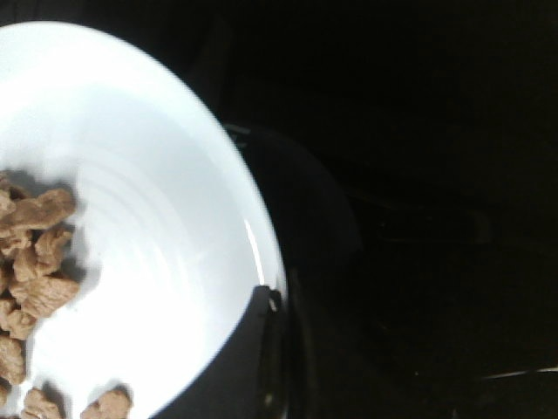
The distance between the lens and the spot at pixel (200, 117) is 0.124 meters.
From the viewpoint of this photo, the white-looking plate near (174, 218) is 0.146 meters away.
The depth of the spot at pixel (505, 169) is 0.152 meters.
